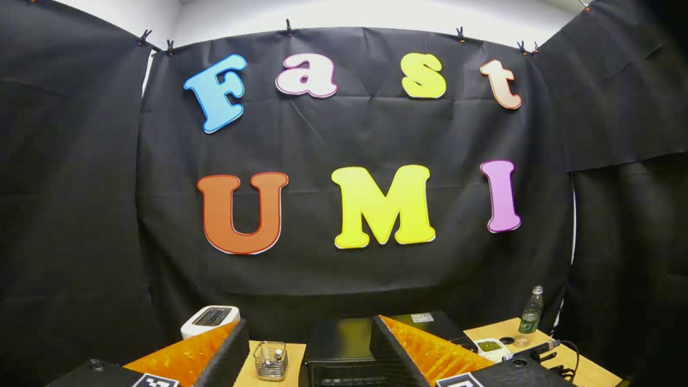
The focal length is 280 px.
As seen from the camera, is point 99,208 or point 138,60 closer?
point 99,208

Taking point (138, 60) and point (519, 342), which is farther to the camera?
point (138, 60)

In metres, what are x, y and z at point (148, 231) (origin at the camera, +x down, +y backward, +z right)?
(0.139, -0.737, -0.651)

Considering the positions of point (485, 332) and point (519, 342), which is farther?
point (485, 332)

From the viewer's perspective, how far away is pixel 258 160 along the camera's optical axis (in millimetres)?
847

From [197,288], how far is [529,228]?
119.8 cm

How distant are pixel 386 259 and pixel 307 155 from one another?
444 mm

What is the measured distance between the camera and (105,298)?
51.1cm

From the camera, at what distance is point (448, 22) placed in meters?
1.06

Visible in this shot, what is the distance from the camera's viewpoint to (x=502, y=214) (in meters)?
0.85

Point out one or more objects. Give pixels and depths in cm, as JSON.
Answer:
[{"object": "oven", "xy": [339, 378], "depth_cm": 46.6}]

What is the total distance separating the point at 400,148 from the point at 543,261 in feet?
2.50

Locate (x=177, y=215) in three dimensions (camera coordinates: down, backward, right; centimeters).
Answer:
(7.9, -76.8, -54.0)

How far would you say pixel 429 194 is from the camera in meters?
0.86

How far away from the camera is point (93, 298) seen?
0.47 metres

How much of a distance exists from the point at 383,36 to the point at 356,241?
93.6 cm

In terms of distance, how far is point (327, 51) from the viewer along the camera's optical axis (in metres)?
0.95

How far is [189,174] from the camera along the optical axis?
2.665 feet
